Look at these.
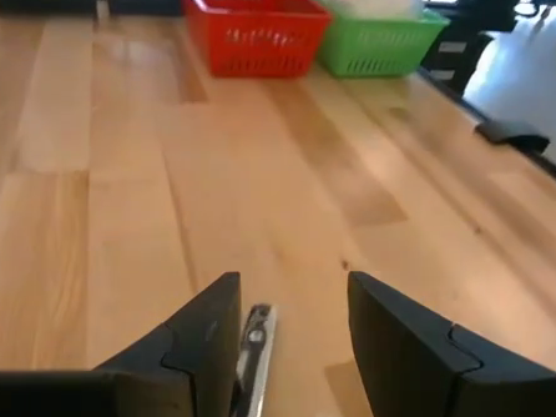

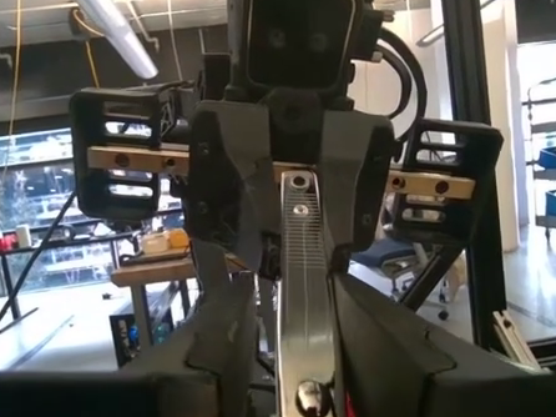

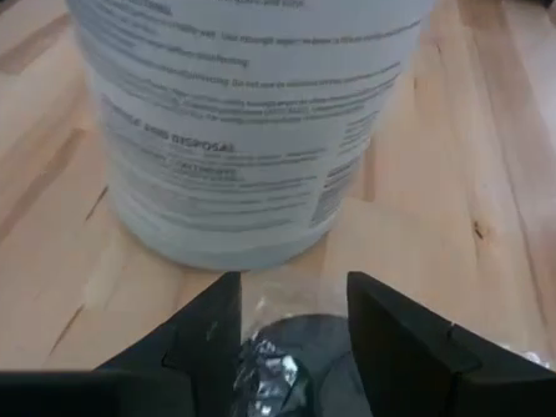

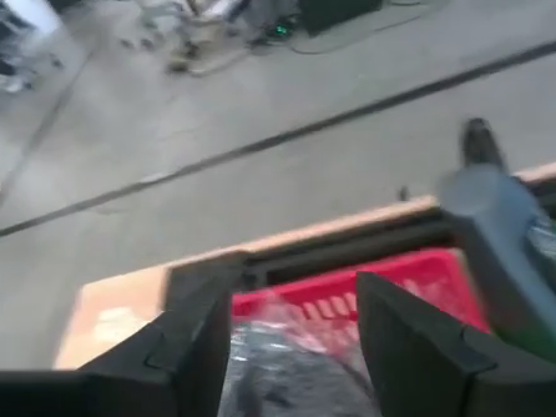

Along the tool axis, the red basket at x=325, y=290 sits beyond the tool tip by seventy-two millimetres.
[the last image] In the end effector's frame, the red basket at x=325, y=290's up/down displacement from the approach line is forty-one millimetres down.
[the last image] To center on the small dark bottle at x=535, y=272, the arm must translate right.
